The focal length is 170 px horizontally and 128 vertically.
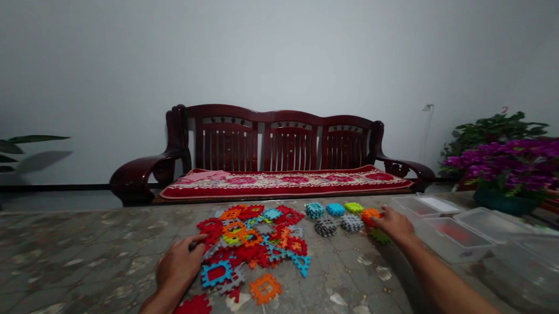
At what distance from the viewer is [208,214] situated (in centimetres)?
56.3

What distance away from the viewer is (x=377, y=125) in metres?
1.524

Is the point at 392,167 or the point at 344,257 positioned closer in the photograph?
the point at 344,257

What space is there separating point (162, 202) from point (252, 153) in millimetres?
715

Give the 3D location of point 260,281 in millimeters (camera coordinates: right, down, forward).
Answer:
(-37, 334, 333)

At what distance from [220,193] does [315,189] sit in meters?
0.528

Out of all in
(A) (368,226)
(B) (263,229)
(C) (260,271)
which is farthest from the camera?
(A) (368,226)

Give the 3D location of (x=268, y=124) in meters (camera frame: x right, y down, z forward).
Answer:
(-0.084, -0.338, 1.390)

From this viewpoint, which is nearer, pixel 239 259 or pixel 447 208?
pixel 239 259

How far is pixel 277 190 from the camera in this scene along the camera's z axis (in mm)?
963

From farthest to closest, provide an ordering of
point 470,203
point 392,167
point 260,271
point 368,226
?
1. point 392,167
2. point 470,203
3. point 368,226
4. point 260,271

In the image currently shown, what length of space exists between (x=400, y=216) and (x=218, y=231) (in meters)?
0.482

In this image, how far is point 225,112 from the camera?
4.429ft

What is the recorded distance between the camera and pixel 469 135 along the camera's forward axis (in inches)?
65.65

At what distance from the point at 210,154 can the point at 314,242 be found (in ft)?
3.778

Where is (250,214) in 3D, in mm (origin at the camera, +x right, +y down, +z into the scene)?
(-86, 233, 516)

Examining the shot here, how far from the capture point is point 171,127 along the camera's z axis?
1280 millimetres

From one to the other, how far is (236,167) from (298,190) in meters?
0.607

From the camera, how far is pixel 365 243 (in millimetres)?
434

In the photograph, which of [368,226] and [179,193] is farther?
[179,193]

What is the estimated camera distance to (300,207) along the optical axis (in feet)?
1.993

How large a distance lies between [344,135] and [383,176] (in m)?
0.573

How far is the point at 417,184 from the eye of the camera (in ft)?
3.515
